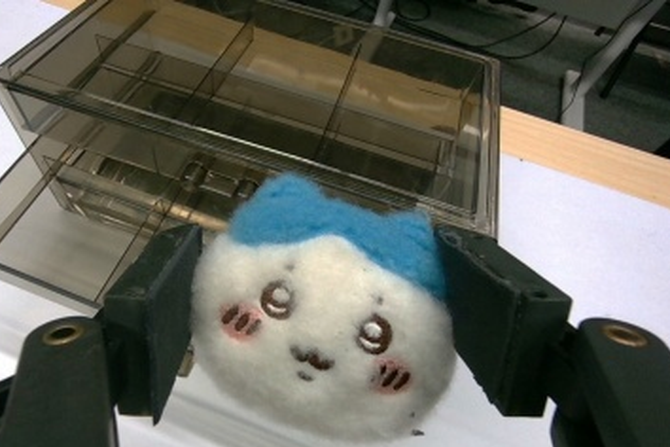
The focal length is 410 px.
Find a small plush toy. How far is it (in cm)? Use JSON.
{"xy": [322, 326], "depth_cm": 7.0}
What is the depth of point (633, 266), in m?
0.288
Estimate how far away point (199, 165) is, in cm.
18.5
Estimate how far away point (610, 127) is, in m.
1.436
